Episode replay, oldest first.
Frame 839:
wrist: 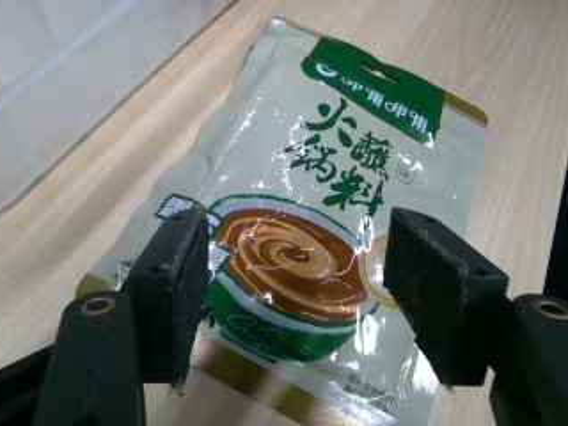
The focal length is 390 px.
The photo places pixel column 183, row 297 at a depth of 7.6 centimeters.
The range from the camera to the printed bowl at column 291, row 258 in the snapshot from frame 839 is 14.2 centimeters.
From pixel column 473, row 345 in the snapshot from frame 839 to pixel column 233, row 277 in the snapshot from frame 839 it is 8.1 centimeters.
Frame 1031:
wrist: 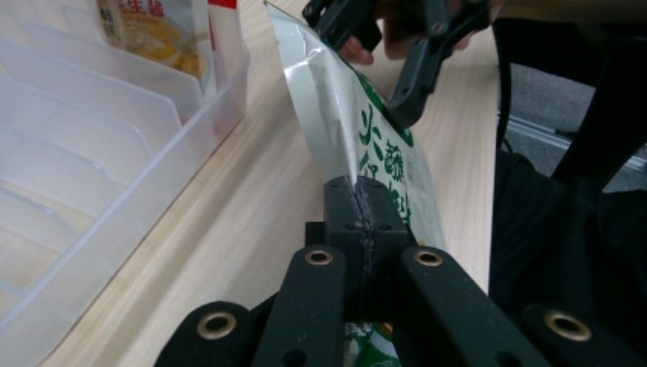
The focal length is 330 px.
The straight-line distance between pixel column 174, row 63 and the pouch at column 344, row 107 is 13.9 centimeters.
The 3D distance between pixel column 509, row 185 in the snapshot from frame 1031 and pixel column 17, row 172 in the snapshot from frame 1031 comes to 40.4 centimeters.
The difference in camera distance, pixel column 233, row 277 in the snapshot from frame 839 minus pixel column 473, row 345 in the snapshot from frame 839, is 6.1 centimeters.
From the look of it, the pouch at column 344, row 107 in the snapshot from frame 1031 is 11.3 centimeters from the camera.
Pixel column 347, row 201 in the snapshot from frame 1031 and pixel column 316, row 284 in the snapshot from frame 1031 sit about 3.5 centimeters from each other.
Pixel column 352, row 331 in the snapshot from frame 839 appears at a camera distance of 13.8 centimeters.
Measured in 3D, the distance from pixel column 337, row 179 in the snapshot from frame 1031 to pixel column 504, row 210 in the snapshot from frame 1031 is 26.9 centimeters.
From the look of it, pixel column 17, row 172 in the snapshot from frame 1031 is 20.6 centimeters from the camera.
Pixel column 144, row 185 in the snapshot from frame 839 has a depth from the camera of 15.4 centimeters.
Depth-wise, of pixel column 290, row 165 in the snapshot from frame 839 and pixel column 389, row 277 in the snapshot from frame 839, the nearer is pixel column 389, row 277 in the snapshot from frame 839.
